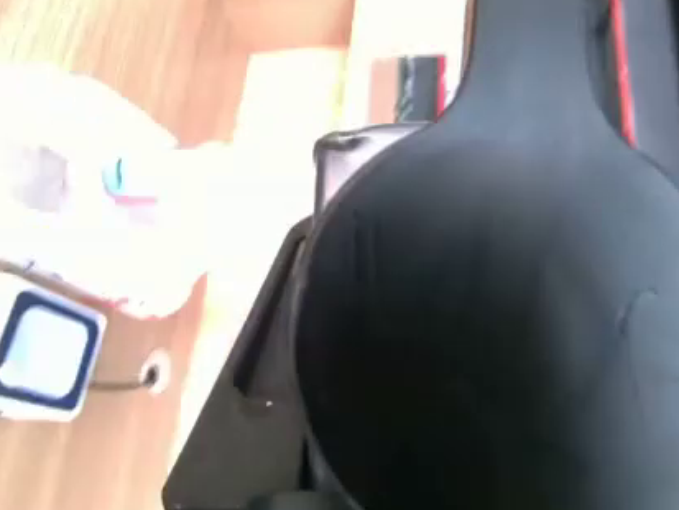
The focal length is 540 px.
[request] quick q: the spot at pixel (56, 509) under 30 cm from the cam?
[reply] No
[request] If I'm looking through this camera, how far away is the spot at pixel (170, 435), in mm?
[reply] 690 mm
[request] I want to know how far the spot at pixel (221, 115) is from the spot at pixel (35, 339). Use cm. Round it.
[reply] 47 cm
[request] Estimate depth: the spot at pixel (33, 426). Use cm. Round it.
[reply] 50 cm
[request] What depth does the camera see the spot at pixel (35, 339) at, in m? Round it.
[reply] 0.44 m
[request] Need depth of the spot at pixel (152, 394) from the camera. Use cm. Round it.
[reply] 66 cm
